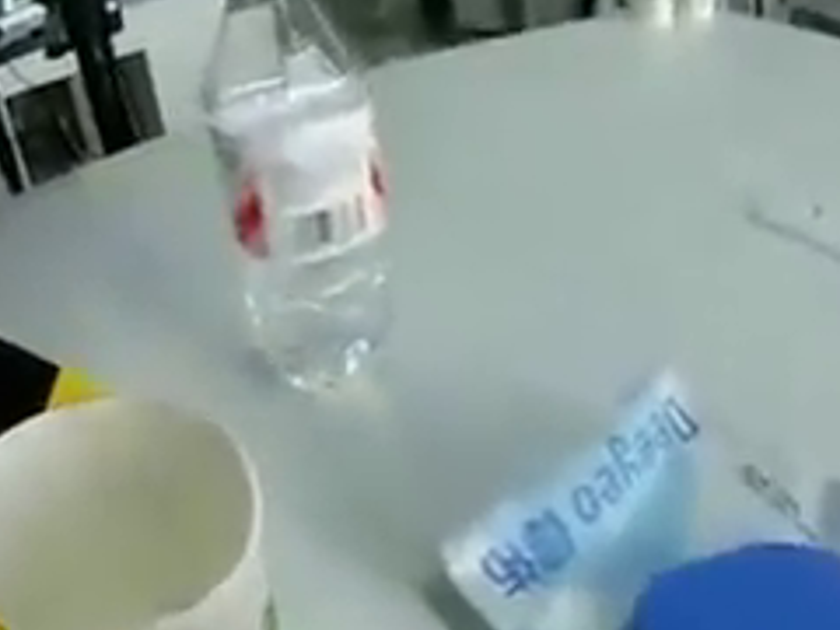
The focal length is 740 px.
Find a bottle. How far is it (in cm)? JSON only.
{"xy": [285, 99], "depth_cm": 23.0}
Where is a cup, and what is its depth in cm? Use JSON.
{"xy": [99, 526], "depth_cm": 15.2}
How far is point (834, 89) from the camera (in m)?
0.549
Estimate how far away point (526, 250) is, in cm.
36.6
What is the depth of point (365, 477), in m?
0.255
